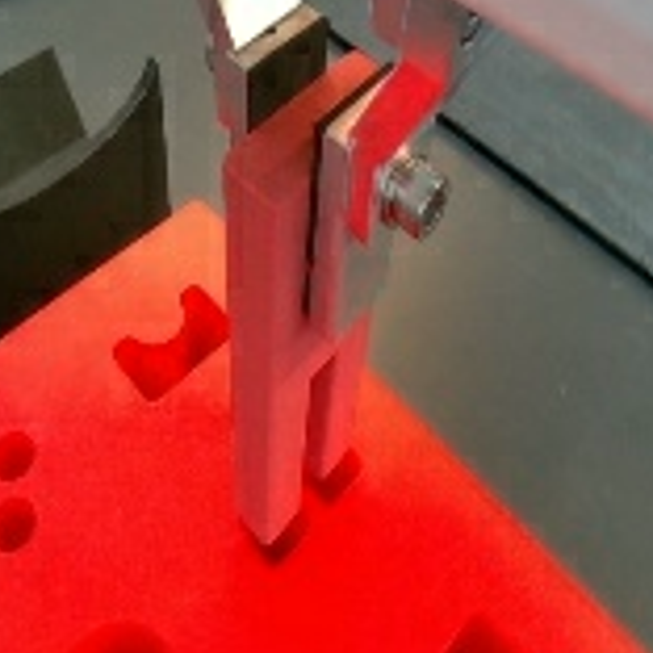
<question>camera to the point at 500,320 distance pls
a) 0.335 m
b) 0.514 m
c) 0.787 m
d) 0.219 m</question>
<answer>a</answer>
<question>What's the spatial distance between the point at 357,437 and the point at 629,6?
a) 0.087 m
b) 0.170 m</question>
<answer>b</answer>
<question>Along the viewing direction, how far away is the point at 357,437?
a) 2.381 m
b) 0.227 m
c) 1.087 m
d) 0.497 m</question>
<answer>b</answer>
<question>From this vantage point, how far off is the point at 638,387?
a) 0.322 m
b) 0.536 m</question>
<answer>a</answer>
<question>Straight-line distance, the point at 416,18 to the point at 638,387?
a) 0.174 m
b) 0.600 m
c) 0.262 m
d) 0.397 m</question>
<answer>c</answer>
